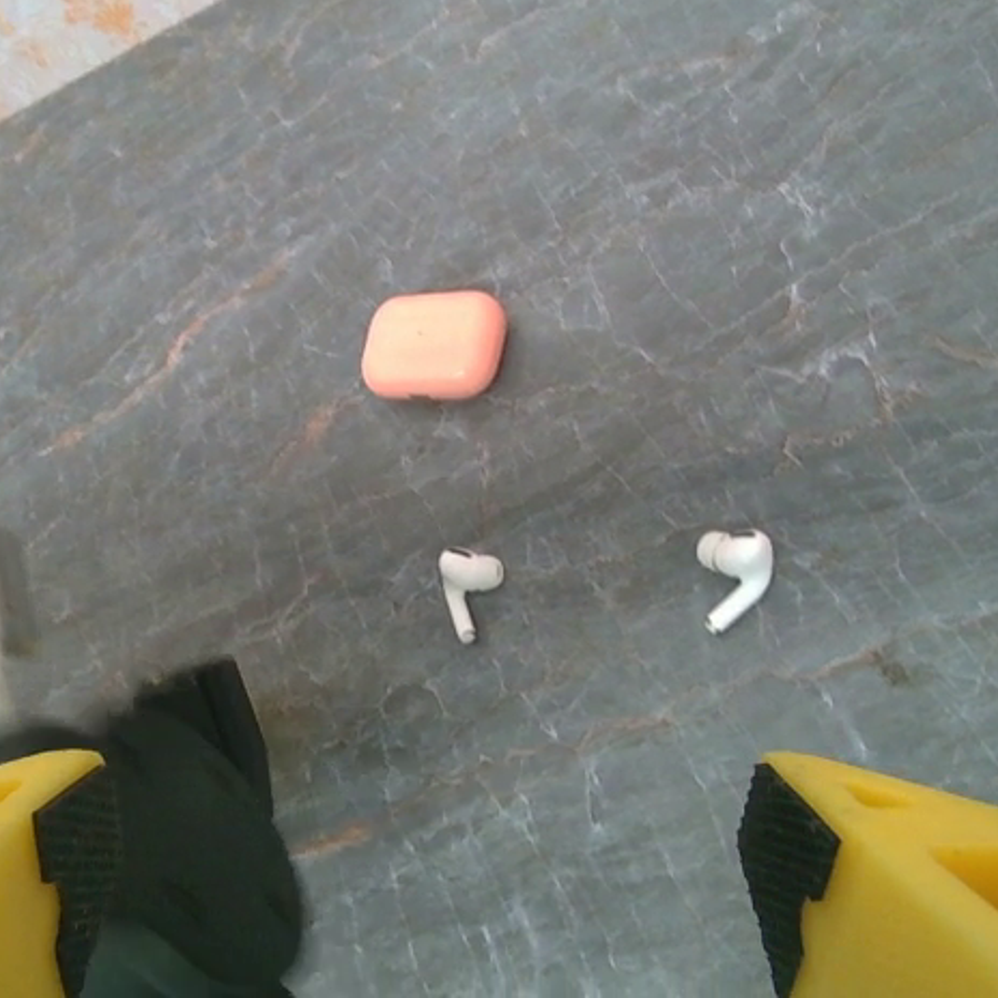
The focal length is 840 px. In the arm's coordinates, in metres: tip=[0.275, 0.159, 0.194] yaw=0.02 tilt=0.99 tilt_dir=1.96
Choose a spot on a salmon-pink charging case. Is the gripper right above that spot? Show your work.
Salmon-pink charging case: pixel (433, 347)
Going straight down, the gripper lands at: (739, 838)
Error right in the picture ≈ -0.083 m
Error up in the picture ≈ 0.179 m
Picture right, in the arm's axes = (cos(yaw), sin(yaw)) = (cos(0.02), sin(0.02)) = (1.000, 0.020)
Picture up, in the arm's axes = (-sin(yaw), cos(yaw)) = (-0.020, 1.000)
Move = error right × picture right + error up × picture up = -0.083 × (1.000, 0.020) + 0.179 × (-0.020, 1.000) = (-0.087, 0.177) m
Target = tip + move = (0.275, 0.159) + (-0.087, 0.177) = (0.188, 0.336) m
Distance to move = √((-0.087)² + 0.177²) = 0.197 m
Lined up (within 0.02 m)? 0.197 ≥ 0.02, so no
